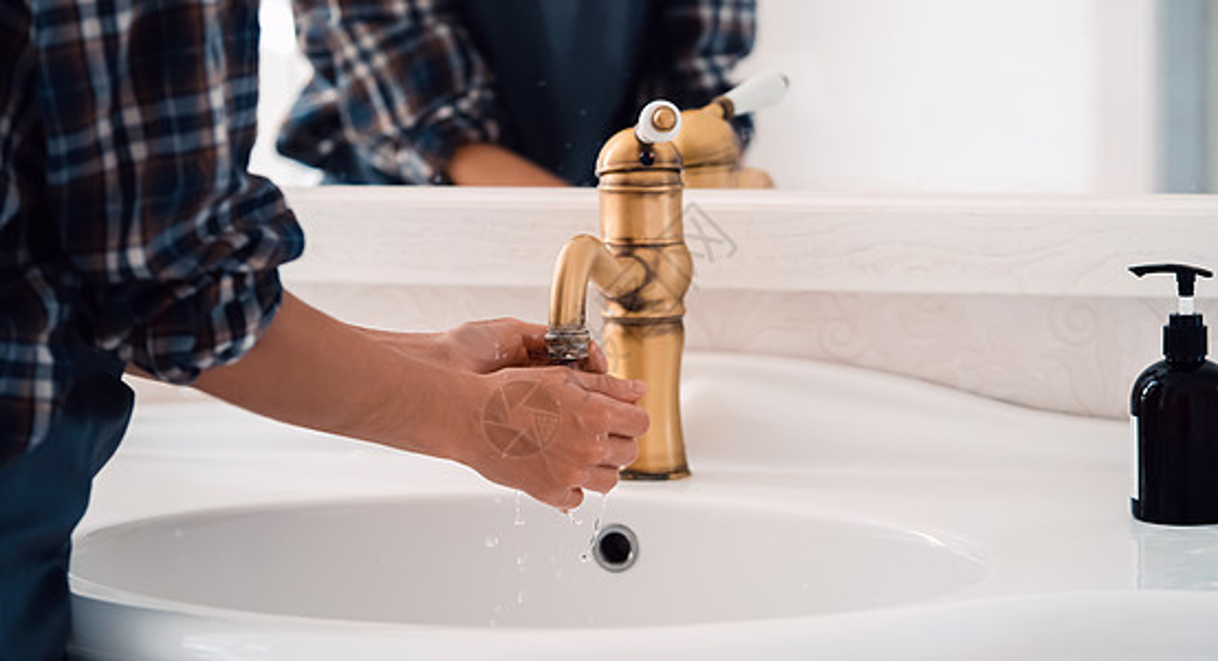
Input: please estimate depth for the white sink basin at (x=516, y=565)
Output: ~108.2 cm
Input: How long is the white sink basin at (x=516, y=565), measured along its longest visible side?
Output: ~50.0 cm
